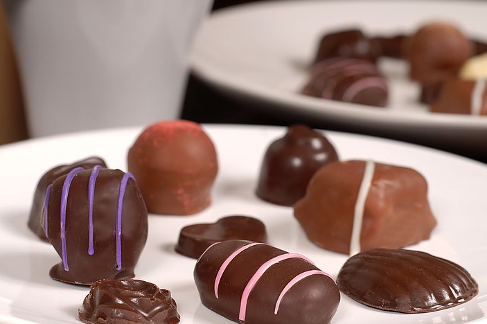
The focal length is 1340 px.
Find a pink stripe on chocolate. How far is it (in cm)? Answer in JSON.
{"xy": [260, 275], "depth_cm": 33.0}
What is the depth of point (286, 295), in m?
0.325
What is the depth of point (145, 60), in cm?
47.2
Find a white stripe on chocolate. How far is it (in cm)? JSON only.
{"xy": [361, 208], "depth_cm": 38.3}
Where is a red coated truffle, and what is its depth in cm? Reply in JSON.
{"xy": [174, 167], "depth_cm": 40.3}
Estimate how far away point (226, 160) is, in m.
0.447
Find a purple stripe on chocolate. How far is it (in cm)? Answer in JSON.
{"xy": [64, 213], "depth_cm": 34.8}
